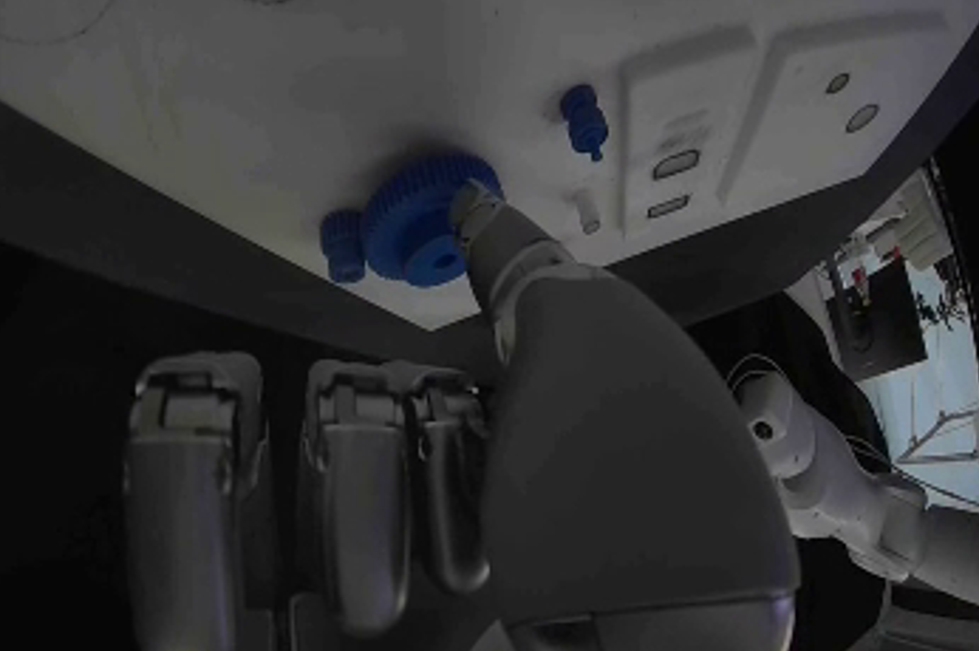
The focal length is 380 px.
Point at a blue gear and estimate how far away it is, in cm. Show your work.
Pixel: (406, 227)
Edge pixels: (396, 280), (454, 154)
Apparent size = sqrt((454 - 396)^2 + (280 - 154)^2) = 139 px
Real size: about 5.3 cm
Depth = focal length * real size / apparent size = 380 * 5.3 / 139 = 14.5 cm
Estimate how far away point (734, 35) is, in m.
0.10
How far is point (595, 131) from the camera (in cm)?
12.1
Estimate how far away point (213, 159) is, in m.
0.11
